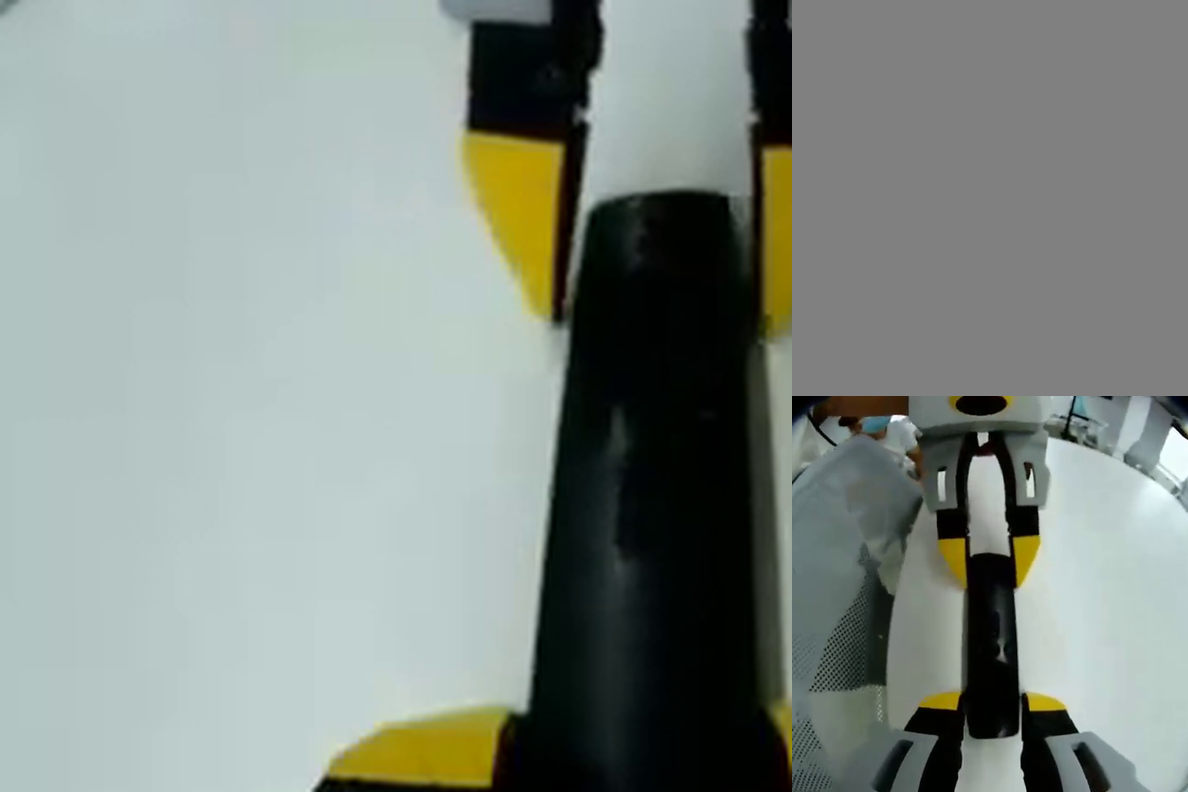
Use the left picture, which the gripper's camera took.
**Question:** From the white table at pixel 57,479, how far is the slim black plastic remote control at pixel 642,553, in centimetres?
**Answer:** approximately 16.3 cm

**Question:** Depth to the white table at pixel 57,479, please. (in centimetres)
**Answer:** approximately 21.1 cm

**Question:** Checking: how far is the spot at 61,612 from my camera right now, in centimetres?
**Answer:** approximately 18.6 cm

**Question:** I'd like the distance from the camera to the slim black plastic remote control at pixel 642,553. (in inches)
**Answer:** approximately 4.9 in

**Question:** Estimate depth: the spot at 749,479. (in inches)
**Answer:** approximately 5.3 in

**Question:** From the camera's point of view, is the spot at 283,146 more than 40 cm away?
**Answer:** no

